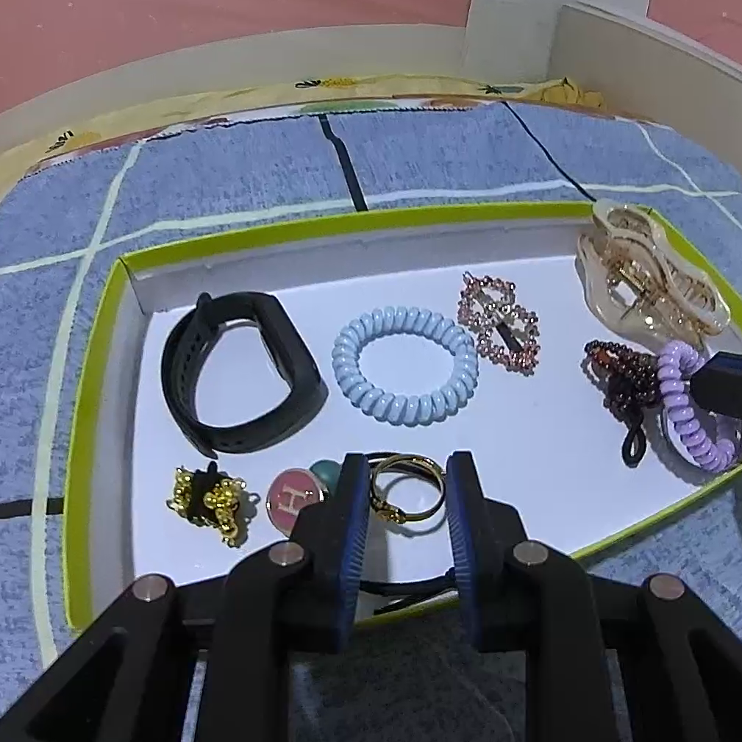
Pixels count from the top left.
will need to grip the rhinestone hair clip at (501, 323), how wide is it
~3.6 cm.
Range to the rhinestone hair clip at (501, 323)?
~18.6 cm.
